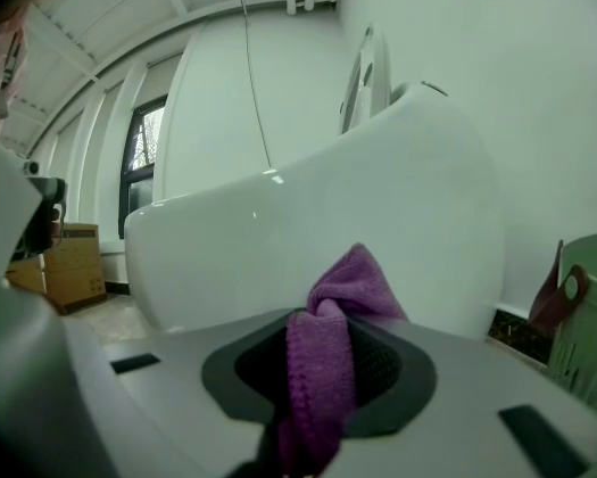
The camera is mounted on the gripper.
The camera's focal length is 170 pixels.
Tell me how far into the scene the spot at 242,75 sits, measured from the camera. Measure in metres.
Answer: 0.953 m
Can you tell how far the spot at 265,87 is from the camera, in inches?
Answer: 37.3 in
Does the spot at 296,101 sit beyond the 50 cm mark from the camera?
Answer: yes
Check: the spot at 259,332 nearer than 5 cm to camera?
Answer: no
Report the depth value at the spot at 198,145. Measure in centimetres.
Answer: 99.2 cm
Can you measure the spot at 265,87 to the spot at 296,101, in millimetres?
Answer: 272 mm
